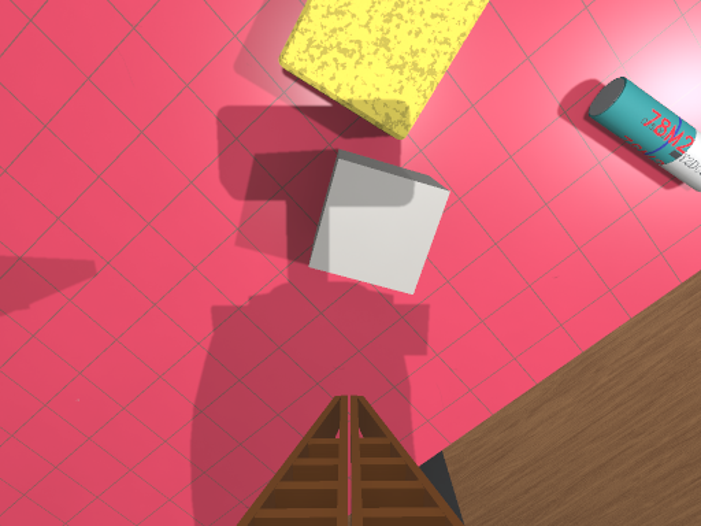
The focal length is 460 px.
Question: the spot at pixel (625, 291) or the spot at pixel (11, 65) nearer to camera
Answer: I'd say the spot at pixel (11, 65).

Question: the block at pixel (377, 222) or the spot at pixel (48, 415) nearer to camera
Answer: I'd say the block at pixel (377, 222).

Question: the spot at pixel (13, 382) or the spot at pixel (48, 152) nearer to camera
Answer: I'd say the spot at pixel (48, 152).

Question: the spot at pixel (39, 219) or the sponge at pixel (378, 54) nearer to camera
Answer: I'd say the sponge at pixel (378, 54).

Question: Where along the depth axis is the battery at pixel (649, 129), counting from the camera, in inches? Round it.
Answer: Depth: 8 inches.

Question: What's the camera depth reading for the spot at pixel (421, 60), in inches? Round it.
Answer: I'd estimate 7 inches.

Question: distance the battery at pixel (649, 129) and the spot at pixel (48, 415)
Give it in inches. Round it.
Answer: My estimate is 14 inches.

